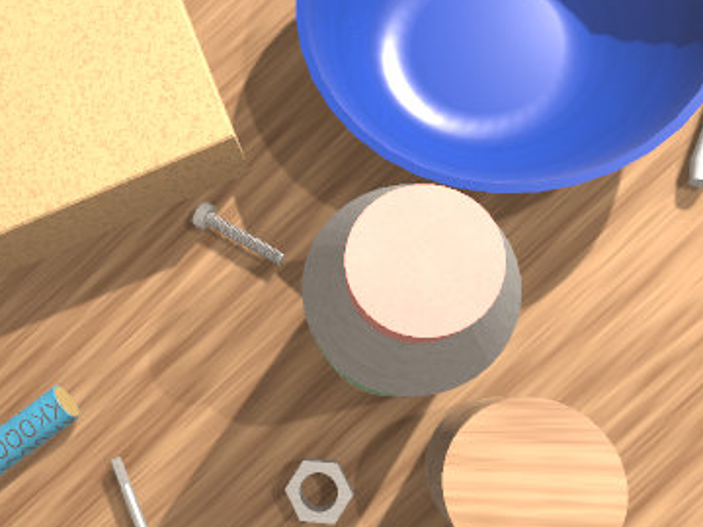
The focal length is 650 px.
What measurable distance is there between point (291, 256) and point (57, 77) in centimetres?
10.2

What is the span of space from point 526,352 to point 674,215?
0.224ft

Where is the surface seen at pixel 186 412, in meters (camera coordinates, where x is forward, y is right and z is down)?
(0.224, -0.059, 0.053)

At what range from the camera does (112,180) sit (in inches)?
8.02

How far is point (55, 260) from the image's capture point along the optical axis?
235 millimetres

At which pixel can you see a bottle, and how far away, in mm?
[411,289], 126 mm

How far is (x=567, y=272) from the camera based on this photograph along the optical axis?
0.234 m

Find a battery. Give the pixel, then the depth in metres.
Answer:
[10,444], 0.207 metres

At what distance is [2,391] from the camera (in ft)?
0.737

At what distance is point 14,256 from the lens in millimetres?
221

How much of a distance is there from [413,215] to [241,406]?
0.404 feet

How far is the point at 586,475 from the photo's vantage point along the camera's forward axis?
7.12 inches

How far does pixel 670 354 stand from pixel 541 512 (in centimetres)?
8.2

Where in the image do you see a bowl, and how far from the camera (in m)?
[516,51], 0.246 m

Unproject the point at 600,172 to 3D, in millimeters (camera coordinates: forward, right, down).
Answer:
(202, 71, -26)

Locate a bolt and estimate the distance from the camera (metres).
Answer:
(235, 233), 0.230 metres

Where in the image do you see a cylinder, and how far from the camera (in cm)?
(528, 485), 18.0 cm

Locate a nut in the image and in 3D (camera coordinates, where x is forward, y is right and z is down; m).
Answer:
(311,510), at (0.208, -0.013, 0.081)

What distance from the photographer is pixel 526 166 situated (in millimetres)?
225

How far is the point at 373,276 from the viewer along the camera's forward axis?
0.127 metres
